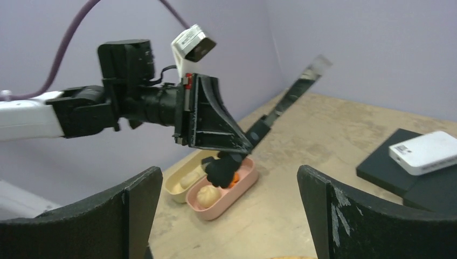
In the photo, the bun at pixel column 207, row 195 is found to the left of the gripper.
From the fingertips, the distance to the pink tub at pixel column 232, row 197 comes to 16.6in.
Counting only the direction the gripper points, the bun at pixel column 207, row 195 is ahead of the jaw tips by 7.6in.
